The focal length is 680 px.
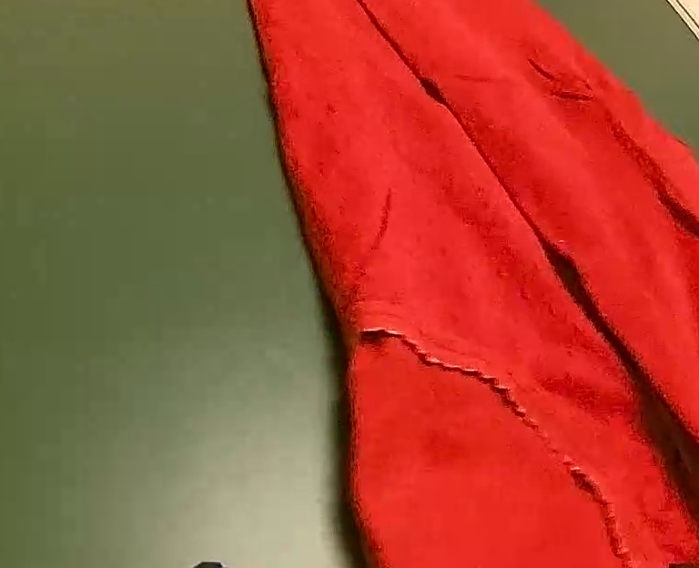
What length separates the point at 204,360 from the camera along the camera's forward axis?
0.709ft

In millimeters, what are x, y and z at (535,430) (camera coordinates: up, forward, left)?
(-46, 206, -59)

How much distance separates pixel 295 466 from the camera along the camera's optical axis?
7.91 inches

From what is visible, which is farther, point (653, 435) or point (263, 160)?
point (263, 160)

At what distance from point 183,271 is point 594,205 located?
6.46 inches

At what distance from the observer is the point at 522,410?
208 millimetres

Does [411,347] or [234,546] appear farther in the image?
[411,347]

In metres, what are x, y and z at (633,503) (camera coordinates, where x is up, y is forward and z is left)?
(-0.070, 0.199, -0.092)

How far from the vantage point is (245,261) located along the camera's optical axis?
244 mm

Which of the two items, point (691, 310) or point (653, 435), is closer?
point (653, 435)

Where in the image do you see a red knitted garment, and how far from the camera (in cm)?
(486, 248), 25.4 cm

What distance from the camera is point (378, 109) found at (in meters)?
0.287

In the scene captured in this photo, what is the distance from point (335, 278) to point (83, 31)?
196 millimetres

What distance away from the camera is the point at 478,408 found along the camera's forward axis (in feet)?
0.677

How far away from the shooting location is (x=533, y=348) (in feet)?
0.751

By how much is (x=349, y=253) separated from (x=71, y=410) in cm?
10.6

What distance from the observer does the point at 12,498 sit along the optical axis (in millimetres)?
175

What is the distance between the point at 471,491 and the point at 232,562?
72 mm
